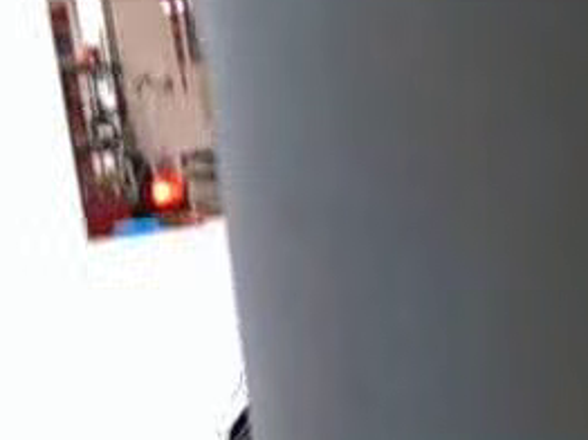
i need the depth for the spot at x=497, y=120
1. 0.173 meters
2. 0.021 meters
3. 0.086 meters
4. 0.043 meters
4.
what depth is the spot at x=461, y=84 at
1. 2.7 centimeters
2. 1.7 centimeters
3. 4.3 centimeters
3.
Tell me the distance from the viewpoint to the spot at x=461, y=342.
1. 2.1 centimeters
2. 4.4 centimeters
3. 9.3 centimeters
2.
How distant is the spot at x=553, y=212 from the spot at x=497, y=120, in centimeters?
0.5 centimeters
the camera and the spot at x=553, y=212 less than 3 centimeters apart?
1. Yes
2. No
2.
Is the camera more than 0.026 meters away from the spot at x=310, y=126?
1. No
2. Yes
2.
